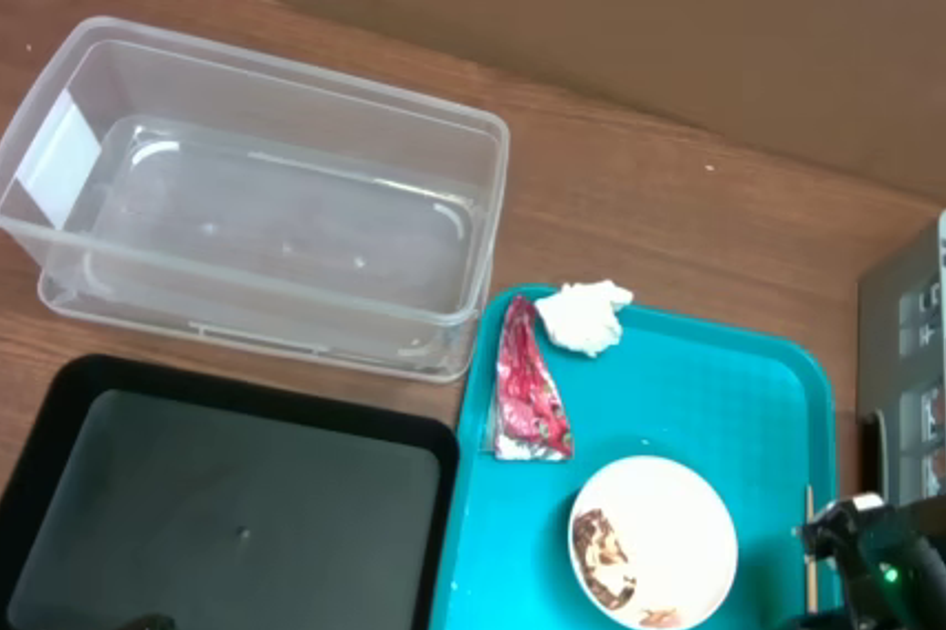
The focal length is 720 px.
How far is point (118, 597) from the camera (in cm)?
45.0
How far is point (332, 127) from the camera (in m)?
0.56
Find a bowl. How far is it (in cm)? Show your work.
Location: (650, 520)
Endpoints: (569, 544), (737, 544)
Size in the image = 737 - 569 = 168 px
Real size: about 12.1 cm
Distance = focal length * real size / size in the image = 720 * 12.1 / 168 = 51.9 cm
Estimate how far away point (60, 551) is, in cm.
45.3
